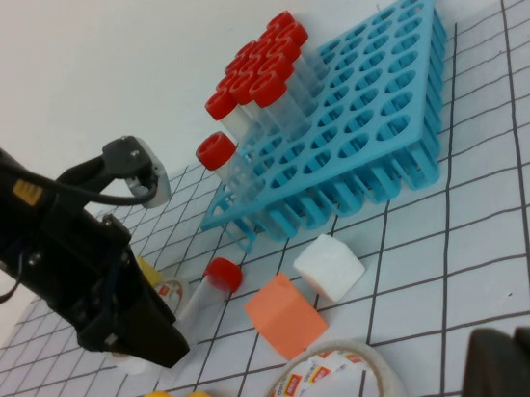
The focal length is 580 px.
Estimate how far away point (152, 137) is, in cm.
82.2
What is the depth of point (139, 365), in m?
0.487
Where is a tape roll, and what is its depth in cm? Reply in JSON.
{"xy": [328, 358], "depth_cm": 34.9}
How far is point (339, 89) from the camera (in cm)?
53.6
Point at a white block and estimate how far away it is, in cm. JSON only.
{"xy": [328, 264], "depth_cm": 39.7}
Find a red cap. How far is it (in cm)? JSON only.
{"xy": [216, 149], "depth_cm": 45.3}
